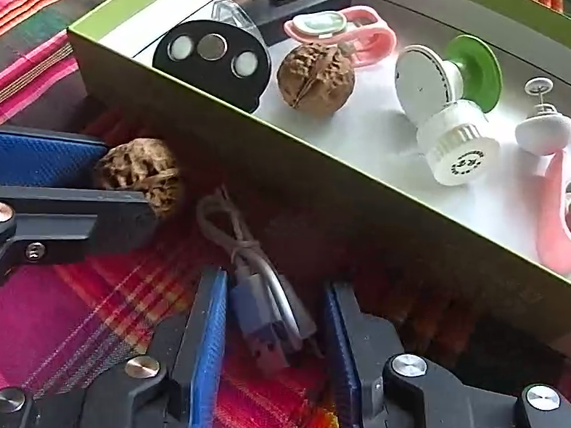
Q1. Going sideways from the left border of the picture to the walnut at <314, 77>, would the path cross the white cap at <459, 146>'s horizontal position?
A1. No.

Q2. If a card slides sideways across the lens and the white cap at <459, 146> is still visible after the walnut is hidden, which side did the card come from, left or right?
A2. Left.

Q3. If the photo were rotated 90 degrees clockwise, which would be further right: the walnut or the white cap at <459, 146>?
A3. The walnut.

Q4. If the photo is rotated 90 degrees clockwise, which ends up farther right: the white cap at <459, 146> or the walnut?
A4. The walnut.

